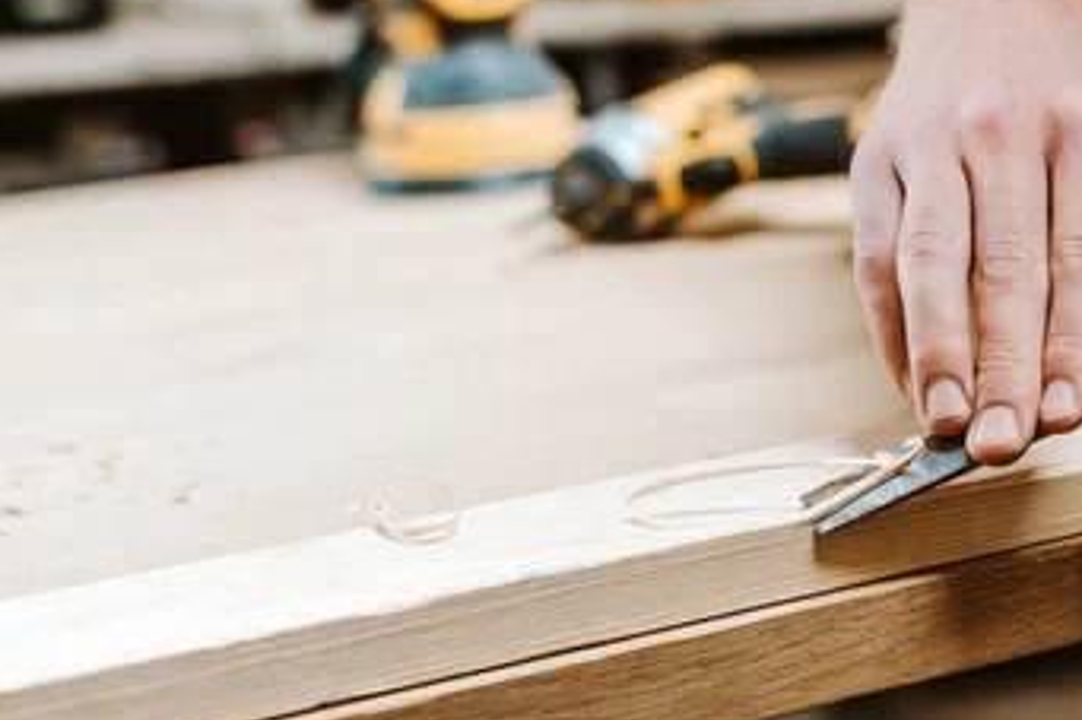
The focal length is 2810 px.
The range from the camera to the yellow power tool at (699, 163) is 1.26 metres.
